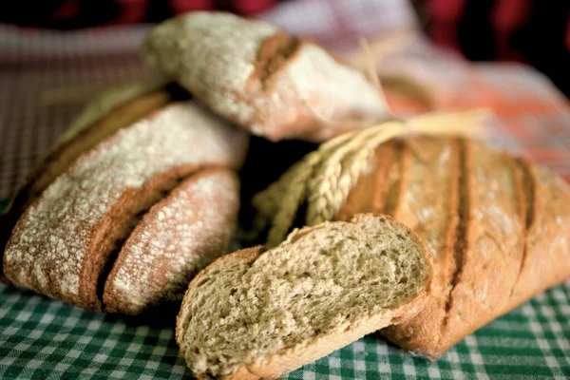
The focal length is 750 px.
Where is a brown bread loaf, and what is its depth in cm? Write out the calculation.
Position in the image: (262, 76)
Opposite edges: (148, 36), (386, 118)
Span in pixels = √((386 - 148)² + (118 - 36)²) = 252 px
Real span ≈ 20.0 cm
Distance from the camera = focal length · real span / span in pixels = 750 · 20.0 / 252 = 59.5 cm
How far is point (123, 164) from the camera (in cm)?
54.2
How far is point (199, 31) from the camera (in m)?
0.61
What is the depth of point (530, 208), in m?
0.57
